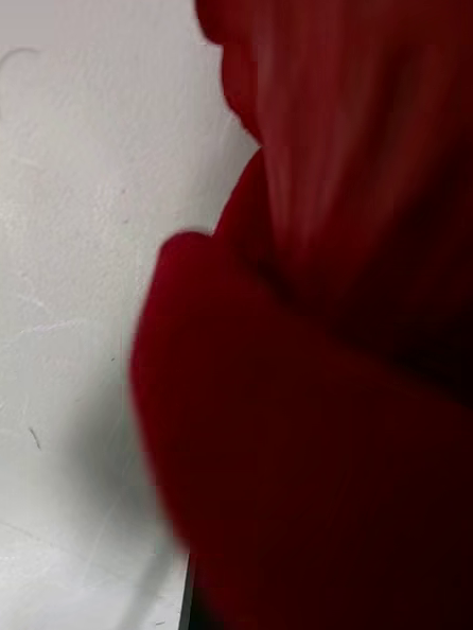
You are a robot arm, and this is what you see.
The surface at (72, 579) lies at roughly 4.1 inches from the camera.
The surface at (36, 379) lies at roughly 3.0 inches from the camera.
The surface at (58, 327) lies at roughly 2.8 inches from the camera.
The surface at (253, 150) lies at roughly 2.6 inches from the camera.
